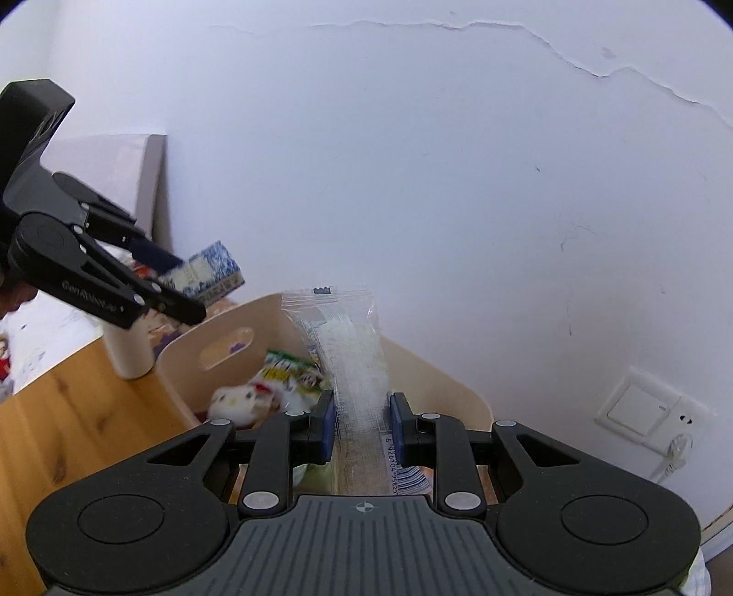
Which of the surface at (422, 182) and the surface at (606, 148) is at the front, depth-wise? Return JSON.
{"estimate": "surface at (606, 148)"}
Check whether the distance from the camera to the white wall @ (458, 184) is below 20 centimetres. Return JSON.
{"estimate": false}
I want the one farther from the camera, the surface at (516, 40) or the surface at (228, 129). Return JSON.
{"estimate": "surface at (228, 129)"}
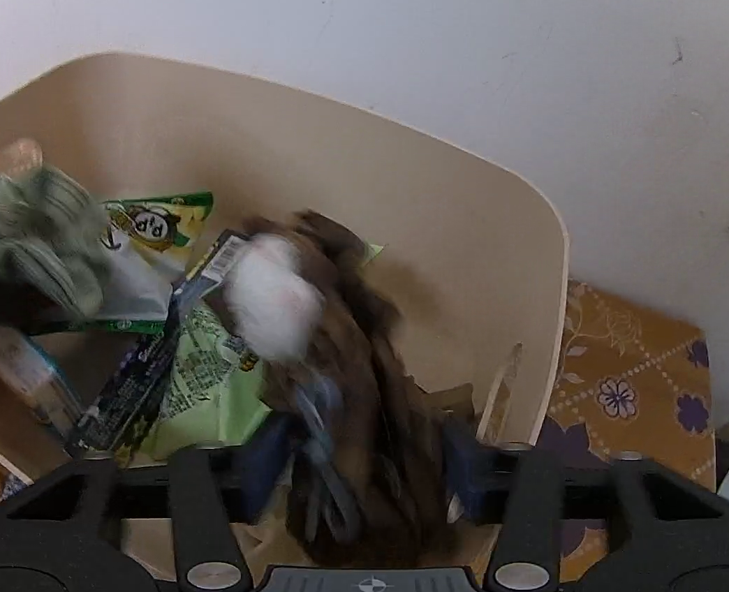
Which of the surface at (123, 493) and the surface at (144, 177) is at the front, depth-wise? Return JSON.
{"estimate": "surface at (123, 493)"}
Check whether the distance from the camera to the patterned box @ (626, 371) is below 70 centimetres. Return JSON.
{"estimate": true}
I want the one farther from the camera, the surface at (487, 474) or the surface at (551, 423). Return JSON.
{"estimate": "surface at (551, 423)"}
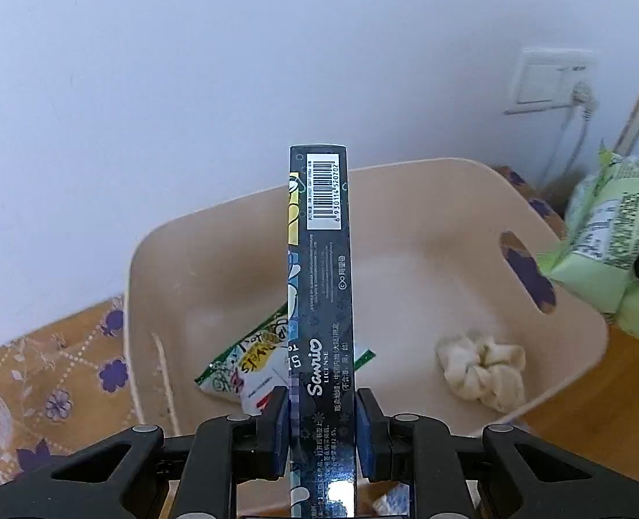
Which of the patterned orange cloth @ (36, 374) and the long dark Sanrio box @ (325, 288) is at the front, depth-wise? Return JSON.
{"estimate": "long dark Sanrio box"}
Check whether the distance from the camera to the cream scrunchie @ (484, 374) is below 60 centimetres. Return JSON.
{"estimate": true}
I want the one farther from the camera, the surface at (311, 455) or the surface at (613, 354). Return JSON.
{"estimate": "surface at (613, 354)"}
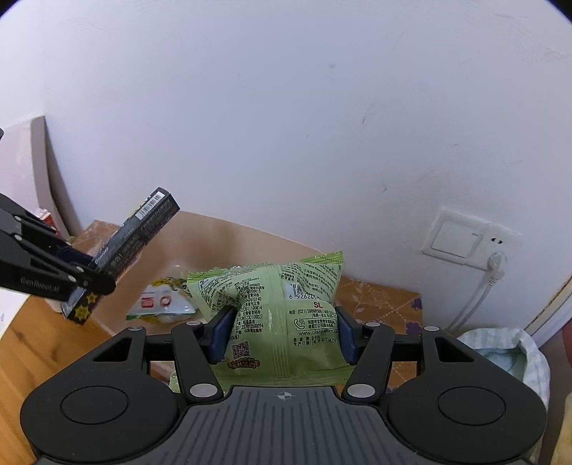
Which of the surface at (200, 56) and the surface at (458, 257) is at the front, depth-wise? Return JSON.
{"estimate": "surface at (200, 56)"}
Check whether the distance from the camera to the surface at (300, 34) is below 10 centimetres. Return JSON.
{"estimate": false}
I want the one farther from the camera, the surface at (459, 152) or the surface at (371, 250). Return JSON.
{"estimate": "surface at (371, 250)"}
